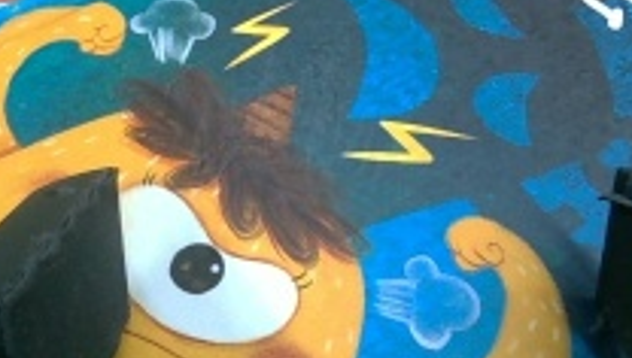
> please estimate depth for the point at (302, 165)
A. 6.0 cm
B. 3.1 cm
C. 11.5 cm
C
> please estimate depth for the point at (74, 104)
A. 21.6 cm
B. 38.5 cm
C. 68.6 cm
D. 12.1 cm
D
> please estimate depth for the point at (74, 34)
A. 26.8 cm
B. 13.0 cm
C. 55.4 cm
B
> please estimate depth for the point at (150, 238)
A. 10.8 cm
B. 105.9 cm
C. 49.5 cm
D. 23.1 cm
A
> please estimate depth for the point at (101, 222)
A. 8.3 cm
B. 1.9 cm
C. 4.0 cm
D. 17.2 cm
A
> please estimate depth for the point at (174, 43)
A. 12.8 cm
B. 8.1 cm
A
